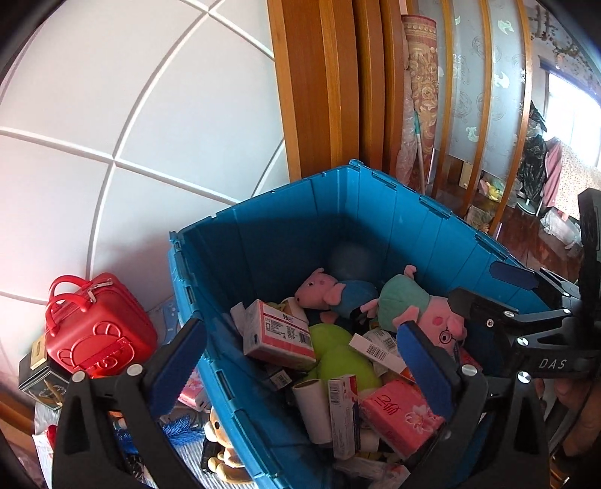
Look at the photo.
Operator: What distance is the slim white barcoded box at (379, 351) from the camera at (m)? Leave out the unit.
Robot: 0.326
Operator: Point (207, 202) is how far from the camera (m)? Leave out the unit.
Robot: 0.589
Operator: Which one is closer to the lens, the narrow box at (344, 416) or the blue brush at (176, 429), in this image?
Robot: narrow box
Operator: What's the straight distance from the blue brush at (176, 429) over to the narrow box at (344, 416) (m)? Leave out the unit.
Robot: 0.333
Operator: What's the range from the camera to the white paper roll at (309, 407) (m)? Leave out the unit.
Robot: 0.281
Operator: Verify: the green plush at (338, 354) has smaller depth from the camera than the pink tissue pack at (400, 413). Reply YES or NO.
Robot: NO
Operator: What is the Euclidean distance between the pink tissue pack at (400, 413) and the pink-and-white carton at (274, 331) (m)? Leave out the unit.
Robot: 0.225
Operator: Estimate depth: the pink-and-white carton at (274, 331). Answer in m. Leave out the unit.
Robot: 0.331
